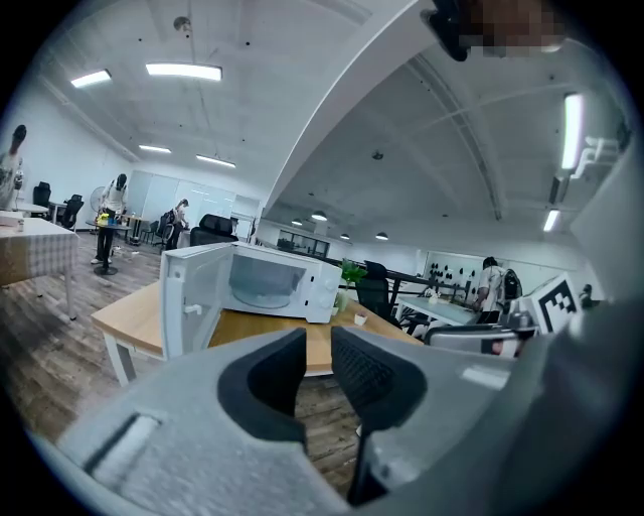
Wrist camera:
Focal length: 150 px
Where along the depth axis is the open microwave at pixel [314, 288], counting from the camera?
Approximately 23.0 inches.

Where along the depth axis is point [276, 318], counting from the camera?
Approximately 21.7 inches.

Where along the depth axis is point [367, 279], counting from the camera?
Approximately 53.7 inches.

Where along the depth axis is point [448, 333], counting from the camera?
Approximately 5.9 inches.

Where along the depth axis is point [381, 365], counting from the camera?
Approximately 2.3 inches.

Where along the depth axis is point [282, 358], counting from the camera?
Approximately 2.9 inches.

